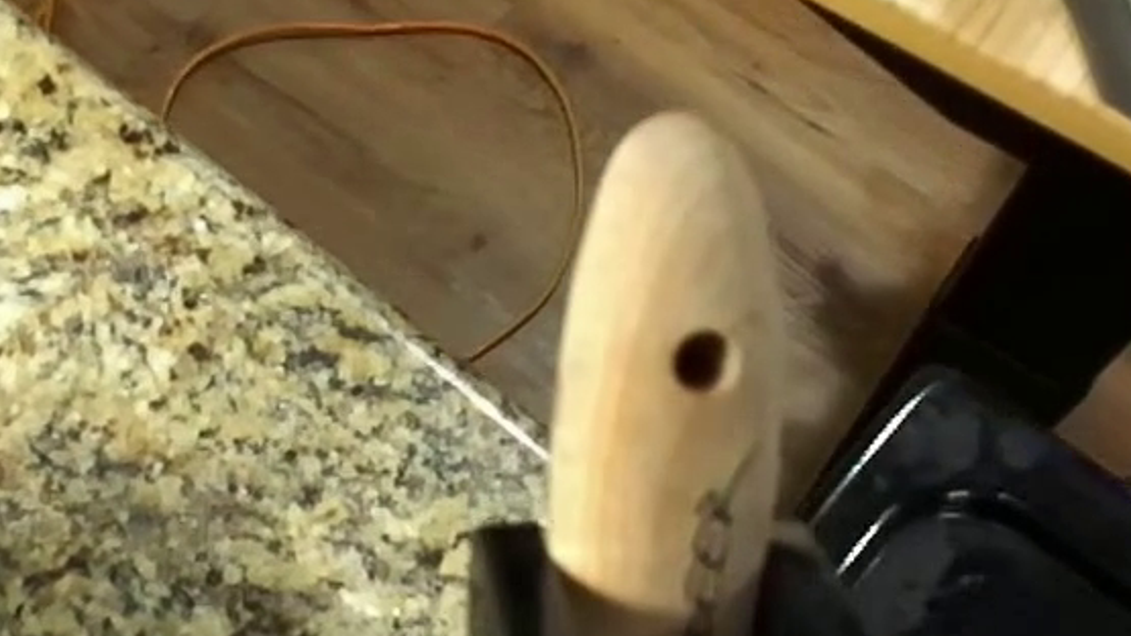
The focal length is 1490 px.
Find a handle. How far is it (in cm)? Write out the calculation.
Position in the image: (671, 284)
Edge pixels: (551, 472), (775, 479)
Size in pixels = √((775 - 551)² + (479 - 472)²) = 224 px
Real size ≈ 2.2 cm
Depth = focal length · real size / size in pixels = 1490 · 2.2 / 224 = 14.6 cm
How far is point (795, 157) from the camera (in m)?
1.454
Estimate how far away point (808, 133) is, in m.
1.463
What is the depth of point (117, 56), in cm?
152.4
